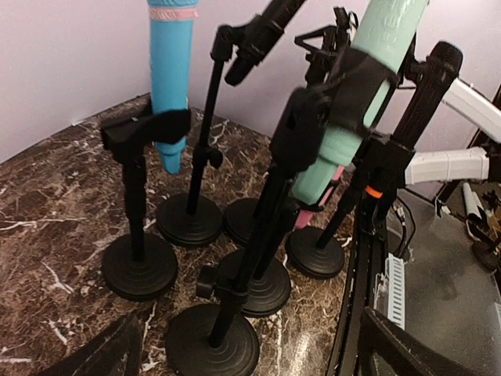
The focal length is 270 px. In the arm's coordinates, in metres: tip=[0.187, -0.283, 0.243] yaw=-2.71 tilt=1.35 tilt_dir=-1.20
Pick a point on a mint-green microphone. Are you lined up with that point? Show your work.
Mint-green microphone: at (390, 21)
Going straight down, the gripper lands: below the picture
Error right in the picture ≈ 0.053 m
Error up in the picture ≈ 0.106 m
Picture right, in the arm's axes = (cos(yaw), sin(yaw)) = (cos(-2.71), sin(-2.71)) = (-0.908, -0.418)
Picture up, in the arm's axes = (-sin(yaw), cos(yaw)) = (0.418, -0.908)
Move = error right × picture right + error up × picture up = 0.053 × (-0.908, -0.418) + 0.106 × (0.418, -0.908) = (-0.004, -0.118) m
New position = tip + move = (0.187, -0.283) + (-0.004, -0.118) = (0.183, -0.401) m
Distance to move = √((-0.004)² + (-0.118)²) = 0.118 m
Lined up (within 0.02 m)? 0.118 ≥ 0.02, so no
